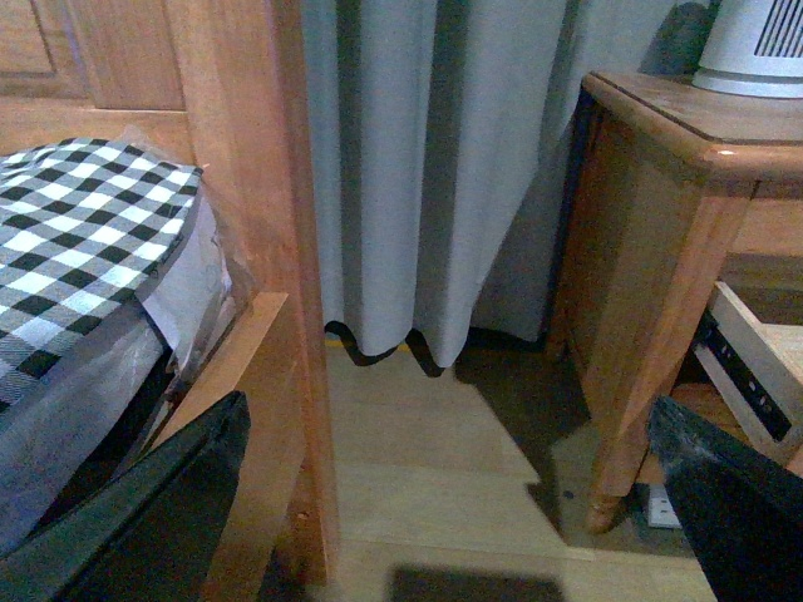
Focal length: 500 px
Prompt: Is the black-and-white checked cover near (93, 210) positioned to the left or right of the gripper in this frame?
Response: left

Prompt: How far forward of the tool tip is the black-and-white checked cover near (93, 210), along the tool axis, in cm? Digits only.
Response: 17.7

